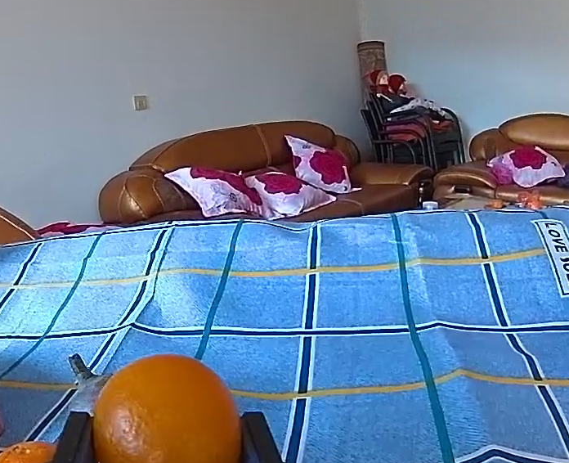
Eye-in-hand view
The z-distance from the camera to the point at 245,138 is 315 centimeters.
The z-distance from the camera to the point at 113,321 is 40 centimeters.
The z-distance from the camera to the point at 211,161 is 287 centimeters.
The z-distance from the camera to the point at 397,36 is 427 centimeters.
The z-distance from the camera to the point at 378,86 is 401 centimeters.
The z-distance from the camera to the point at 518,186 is 295 centimeters.
